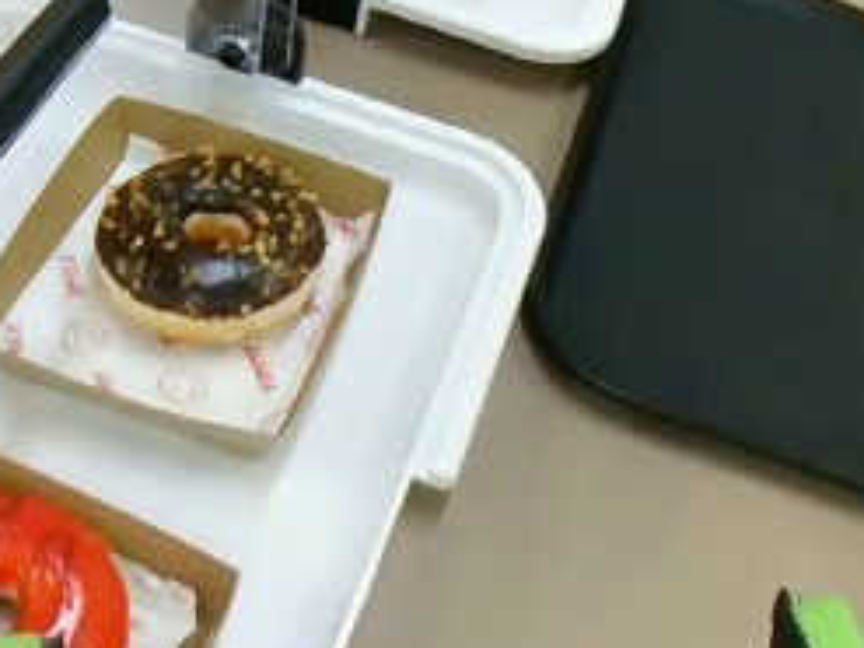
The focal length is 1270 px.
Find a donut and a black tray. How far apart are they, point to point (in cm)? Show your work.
Donut: pixel (211, 236), depth: about 51.3 cm
Black tray: pixel (795, 253), depth: about 59.2 cm
Difference in the image plane: about 27.6 cm
Depth difference = 59.2 - 51.3 = 7.9 cm
Distance = sqrt(difference in the image plane^2 + depth difference^2) = sqrt(27.6^2 + 7.9^2) = 28.7 cm
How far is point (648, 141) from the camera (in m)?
0.628
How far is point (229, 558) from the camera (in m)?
0.448
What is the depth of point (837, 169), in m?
0.635
